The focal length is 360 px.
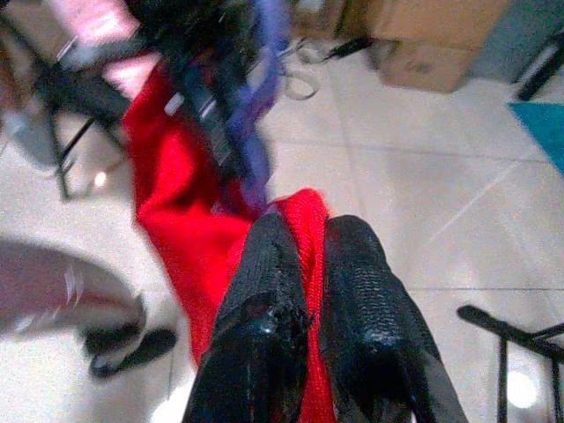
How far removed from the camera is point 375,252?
0.074 meters

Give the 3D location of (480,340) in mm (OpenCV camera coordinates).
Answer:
(547, 357, 941)

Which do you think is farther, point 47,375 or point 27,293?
point 47,375

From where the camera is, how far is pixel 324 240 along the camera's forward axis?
79 millimetres

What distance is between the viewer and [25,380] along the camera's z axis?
773 mm

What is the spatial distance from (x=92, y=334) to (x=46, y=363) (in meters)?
0.428

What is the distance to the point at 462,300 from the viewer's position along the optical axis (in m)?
1.000

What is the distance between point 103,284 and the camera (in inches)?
17.74

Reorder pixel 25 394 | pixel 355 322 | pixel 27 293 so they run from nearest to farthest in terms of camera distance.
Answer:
pixel 355 322 < pixel 27 293 < pixel 25 394

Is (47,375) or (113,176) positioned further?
(113,176)

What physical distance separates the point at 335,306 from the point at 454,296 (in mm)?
1087

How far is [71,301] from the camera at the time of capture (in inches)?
15.15

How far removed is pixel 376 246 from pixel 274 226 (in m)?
0.023

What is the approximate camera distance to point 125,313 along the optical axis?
20.38 inches

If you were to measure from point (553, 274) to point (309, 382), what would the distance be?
1357 mm

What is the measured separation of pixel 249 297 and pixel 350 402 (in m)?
0.024

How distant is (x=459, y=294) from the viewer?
100.9 centimetres

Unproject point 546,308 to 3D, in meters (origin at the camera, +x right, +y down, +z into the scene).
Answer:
(0.794, 0.297, 1.030)

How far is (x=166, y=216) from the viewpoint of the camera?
6.70 inches

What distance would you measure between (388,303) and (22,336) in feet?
1.322

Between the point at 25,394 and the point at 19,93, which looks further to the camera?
the point at 19,93

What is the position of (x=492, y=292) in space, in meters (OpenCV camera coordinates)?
(0.632, 0.248, 1.031)

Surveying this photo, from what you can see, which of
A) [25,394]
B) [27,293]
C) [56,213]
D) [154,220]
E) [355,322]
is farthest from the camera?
[56,213]
